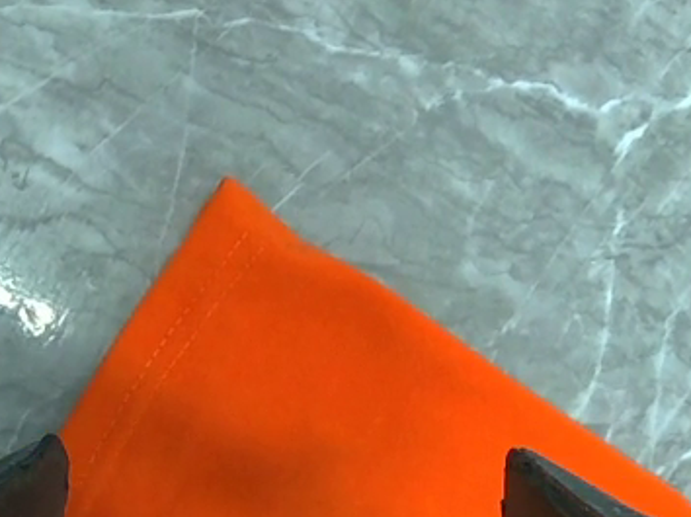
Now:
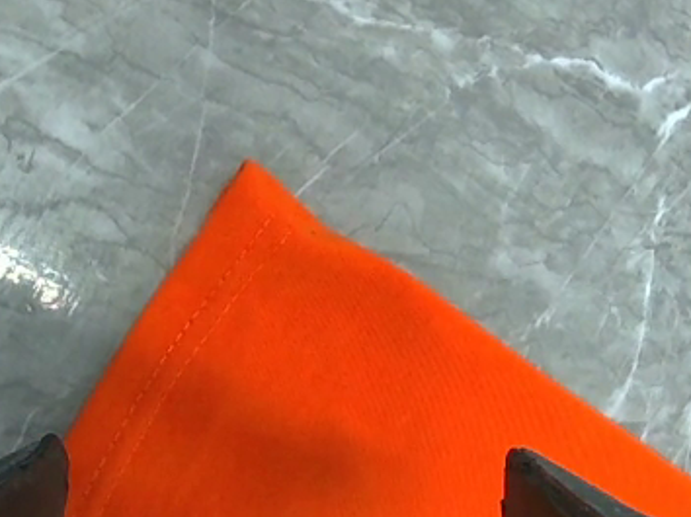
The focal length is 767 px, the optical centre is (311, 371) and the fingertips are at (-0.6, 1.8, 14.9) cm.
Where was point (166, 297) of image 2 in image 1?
[151, 305]
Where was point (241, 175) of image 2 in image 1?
[221, 191]
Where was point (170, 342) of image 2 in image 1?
[155, 347]
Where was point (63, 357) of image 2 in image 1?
[54, 361]
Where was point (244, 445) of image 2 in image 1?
[227, 447]
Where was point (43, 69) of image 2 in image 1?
[37, 94]
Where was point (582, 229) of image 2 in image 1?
[545, 241]
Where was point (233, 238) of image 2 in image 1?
[213, 250]
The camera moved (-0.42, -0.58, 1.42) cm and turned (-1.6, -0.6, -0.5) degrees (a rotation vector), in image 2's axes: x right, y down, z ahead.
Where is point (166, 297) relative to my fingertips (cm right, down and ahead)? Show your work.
Same point in image 1: (151, 305)
Lens distortion: small
With the camera's turn undone = (151, 305) rotated by (1.6, 0.6, 0.5) degrees = (160, 282)
Shift in y = 282 - 297 = -15 px
Pixels from centre = 282 - 371 = -89 px
Depth = (focal length * move down - pixels from centre * move ahead) / shift = (767 * (-0.58) - (-89) * 1.42) / (-15) = (-444.86 - (-126.38)) / (-15) = -318.48 / (-15) = 21.2 cm
Right of the camera = (x - centre x) * depth / focal length = (166 - 311) * 21.2 / 767 = -4.0 cm
Down from the camera = (y - centre y) * depth / focal length = (297 - 371) * 21.2 / 767 = -2.0 cm
From the fingertips = (right, down, depth) - fingertips = (-4.0, -2.0, 21.2) - (-0.6, 1.8, 14.9) = (-3.4, -3.8, 6.3) cm
Between the fingers? no
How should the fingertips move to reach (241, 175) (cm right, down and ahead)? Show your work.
Same point in image 1: (221, 191)
Lens distortion: small, but the point shifts too little to triangulate reliably
Depth by eye: about 20.6 cm
Right of the camera = (x - centre x) * depth / focal length = (241 - 311) * 20.6 / 767 = -1.9 cm
Down from the camera = (y - centre y) * depth / focal length = (175 - 371) * 20.6 / 767 = -5.3 cm
From the fingertips = (right, down, depth) - fingertips = (-1.9, -5.3, 20.6) - (-0.6, 1.8, 14.9) = (-1.3, -7.1, 5.7) cm
Between the fingers? no
